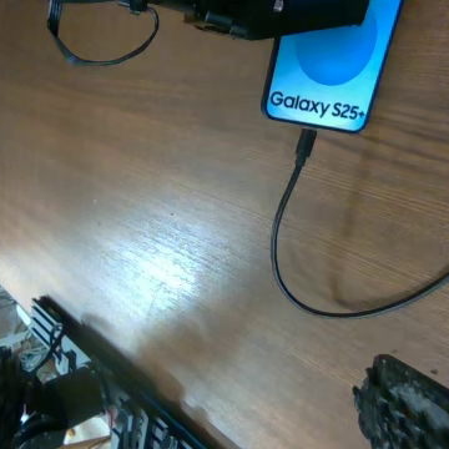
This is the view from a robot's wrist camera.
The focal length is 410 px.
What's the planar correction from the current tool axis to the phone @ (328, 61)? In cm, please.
Move the gripper 9.0 cm to the right and 5.7 cm up.
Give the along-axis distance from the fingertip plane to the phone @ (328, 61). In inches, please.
9.0 in from the fingertips.
